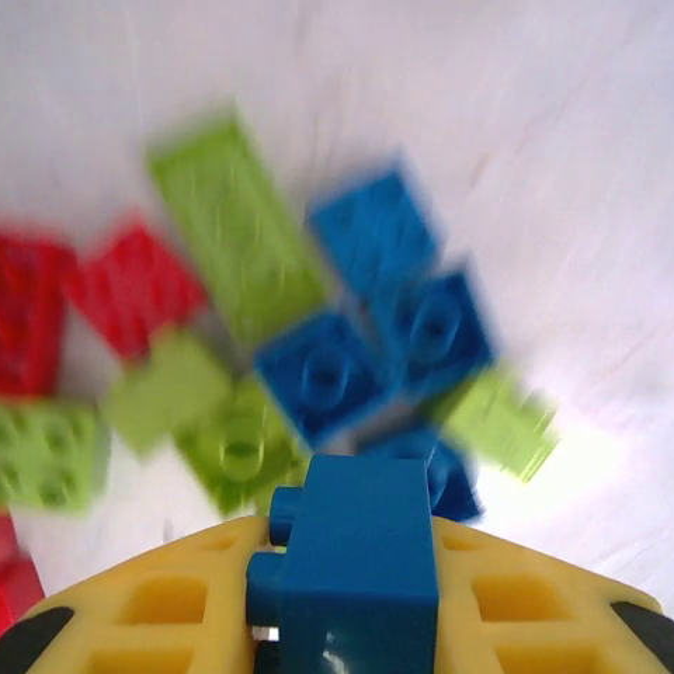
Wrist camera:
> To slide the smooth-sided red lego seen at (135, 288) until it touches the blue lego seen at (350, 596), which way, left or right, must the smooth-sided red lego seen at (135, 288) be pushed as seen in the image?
right
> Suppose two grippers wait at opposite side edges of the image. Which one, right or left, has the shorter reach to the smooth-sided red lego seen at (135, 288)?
left
